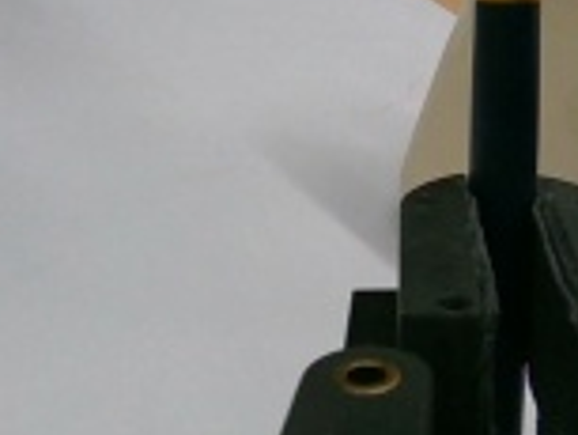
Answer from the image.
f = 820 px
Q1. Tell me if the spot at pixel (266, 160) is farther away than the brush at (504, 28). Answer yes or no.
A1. Yes.

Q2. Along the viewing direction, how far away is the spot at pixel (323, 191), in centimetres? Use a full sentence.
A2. In camera coordinates, the spot at pixel (323, 191) has a depth of 29.9 centimetres.

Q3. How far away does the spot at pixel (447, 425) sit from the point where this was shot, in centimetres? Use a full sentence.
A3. Along the camera's viewing axis, the spot at pixel (447, 425) is 6.7 centimetres out.

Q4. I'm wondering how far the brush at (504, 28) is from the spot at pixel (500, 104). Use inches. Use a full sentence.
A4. A string stretched from the spot at pixel (500, 104) to the brush at (504, 28) would measure 0.3 inches.

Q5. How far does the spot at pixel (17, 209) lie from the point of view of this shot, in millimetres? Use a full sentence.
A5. From the lens, the spot at pixel (17, 209) is about 257 millimetres away.

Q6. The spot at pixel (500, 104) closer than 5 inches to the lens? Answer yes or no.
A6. Yes.

